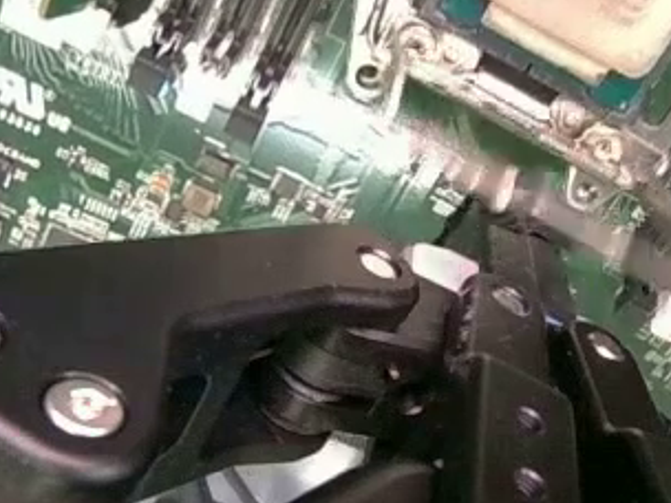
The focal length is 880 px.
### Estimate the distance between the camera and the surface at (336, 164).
20.1cm

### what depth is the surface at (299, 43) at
18.7cm

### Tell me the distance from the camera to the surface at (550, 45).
17.5cm

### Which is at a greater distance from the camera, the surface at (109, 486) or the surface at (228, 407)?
the surface at (228, 407)

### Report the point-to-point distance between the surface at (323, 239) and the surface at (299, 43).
7.9cm

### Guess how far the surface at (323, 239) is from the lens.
11.9cm

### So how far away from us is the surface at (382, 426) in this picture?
11.3cm

